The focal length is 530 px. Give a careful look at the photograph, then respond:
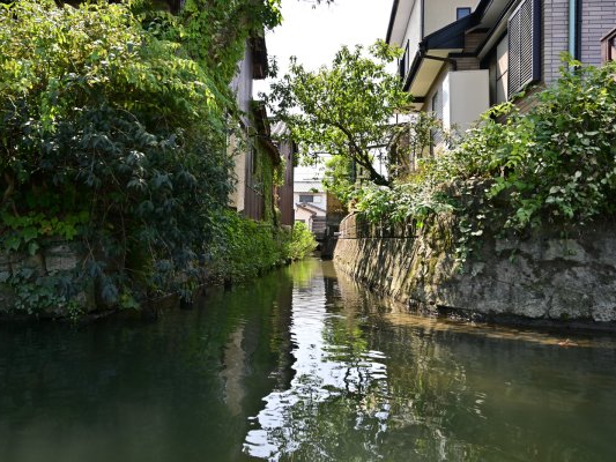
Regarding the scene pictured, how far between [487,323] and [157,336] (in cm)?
437

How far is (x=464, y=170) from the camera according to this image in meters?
8.25

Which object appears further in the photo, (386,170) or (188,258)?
(386,170)

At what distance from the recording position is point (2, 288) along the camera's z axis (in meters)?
6.92

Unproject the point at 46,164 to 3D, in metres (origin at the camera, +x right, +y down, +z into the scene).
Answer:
(-3.17, -0.81, 6.35)

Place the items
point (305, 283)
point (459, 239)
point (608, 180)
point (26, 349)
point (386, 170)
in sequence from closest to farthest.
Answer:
point (26, 349) < point (608, 180) < point (459, 239) < point (305, 283) < point (386, 170)

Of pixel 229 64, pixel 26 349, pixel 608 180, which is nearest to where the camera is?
pixel 26 349

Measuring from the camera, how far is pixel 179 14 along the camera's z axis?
9.85 metres

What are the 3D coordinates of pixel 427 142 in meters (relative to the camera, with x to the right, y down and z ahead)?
(3.68, -2.74, 16.50)

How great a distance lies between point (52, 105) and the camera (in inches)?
228

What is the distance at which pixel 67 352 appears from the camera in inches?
211

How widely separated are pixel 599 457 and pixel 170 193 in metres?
5.10

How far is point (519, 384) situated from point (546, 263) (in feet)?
10.5

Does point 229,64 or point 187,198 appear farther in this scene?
point 229,64

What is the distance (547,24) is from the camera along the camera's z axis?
11.0 metres

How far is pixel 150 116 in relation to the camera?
6.98m

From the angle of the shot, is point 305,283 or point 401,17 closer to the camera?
point 305,283

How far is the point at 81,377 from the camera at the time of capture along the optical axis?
4507mm

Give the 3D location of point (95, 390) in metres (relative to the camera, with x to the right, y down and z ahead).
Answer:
(-1.67, 1.26, 4.12)

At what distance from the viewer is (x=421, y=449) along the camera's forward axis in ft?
10.2

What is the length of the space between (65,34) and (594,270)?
7204 millimetres

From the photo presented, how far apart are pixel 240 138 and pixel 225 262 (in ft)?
12.2

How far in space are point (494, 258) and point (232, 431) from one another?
532 centimetres
